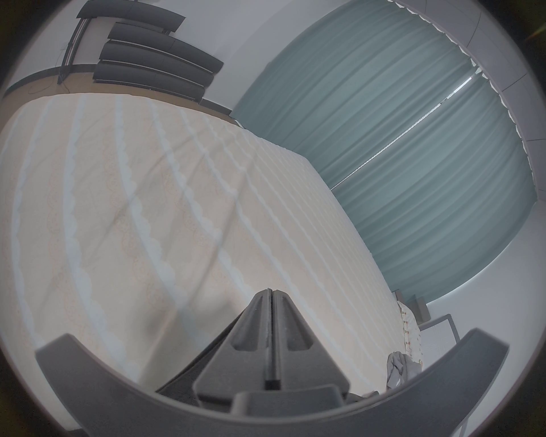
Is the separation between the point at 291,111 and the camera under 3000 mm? Yes
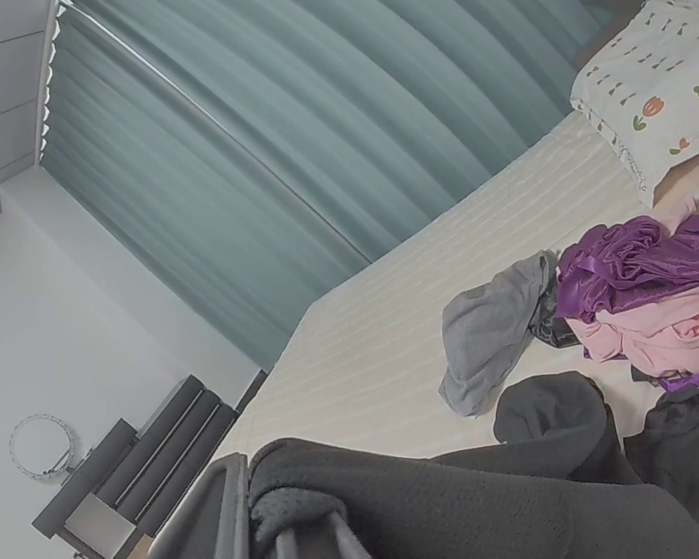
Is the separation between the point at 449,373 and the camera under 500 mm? No
